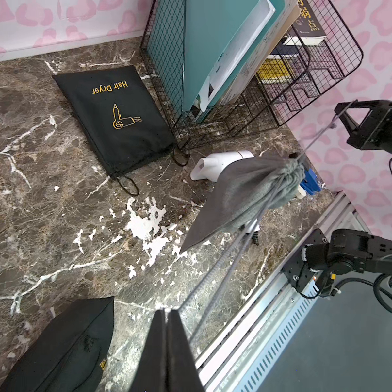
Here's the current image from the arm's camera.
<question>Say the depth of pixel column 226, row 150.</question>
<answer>0.646 m</answer>
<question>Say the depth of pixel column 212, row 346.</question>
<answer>0.463 m</answer>
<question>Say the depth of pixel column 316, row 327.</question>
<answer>0.607 m</answer>
